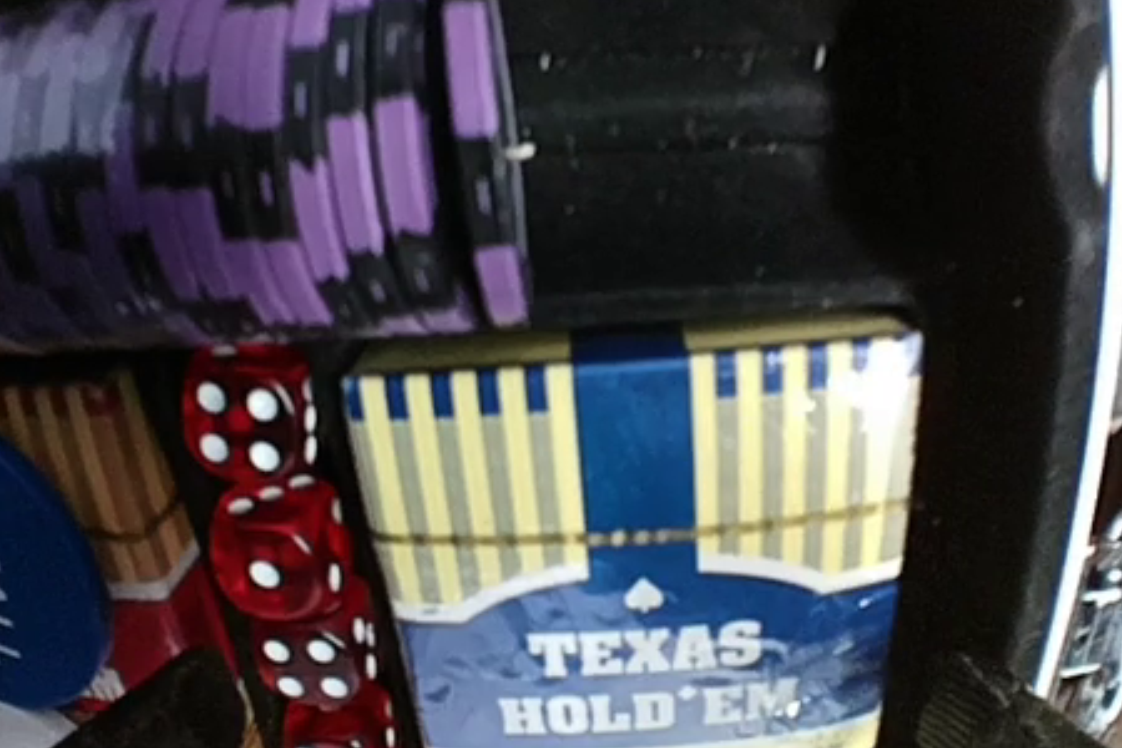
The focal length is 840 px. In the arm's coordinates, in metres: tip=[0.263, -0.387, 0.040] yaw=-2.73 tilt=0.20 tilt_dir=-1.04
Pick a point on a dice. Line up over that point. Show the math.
Dice: pixel (280, 537)
Going straight down, the gripper lands at: (584, 682)
Gap right in the image ≈ -0.038 m
Gap up in the image ≈ 0.018 m
Image right, in the arm's axes = (cos(yaw), sin(yaw)) = (cos(-2.73), sin(-2.73)) = (-0.916, -0.400)
Image up, in the arm's axes = (-sin(yaw), cos(yaw)) = (0.400, -0.916)
Move = gap right * image right + gap up * image up = -0.038 * (-0.916, -0.400) + 0.018 * (0.400, -0.916) = (0.042, -0.001) m
Target = tip + move = (0.263, -0.387) + (0.042, -0.001) = (0.305, -0.388) m
Length of the move = sqrt(0.042^2 + (-0.001)^2) = 0.042 m
Lined up before moving (within 0.02 m)? 0.042 >= 0.02, so no
